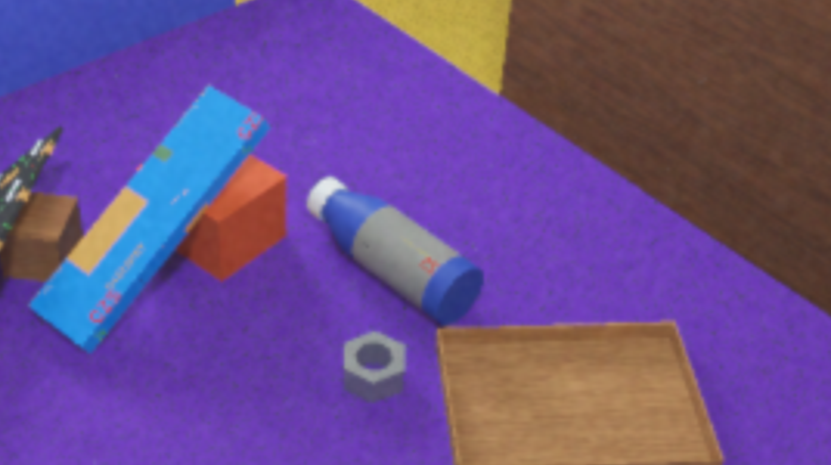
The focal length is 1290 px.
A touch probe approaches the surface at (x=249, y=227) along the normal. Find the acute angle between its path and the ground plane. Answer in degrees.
0°.
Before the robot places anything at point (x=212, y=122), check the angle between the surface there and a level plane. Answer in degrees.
28°.
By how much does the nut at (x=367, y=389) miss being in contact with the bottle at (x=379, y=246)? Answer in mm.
35mm.
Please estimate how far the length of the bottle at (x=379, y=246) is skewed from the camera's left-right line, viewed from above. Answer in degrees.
45°.
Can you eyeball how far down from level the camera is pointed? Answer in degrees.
42°.
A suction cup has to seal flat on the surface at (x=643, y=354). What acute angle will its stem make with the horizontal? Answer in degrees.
88°.
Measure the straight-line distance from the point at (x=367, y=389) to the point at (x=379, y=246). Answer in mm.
109mm.
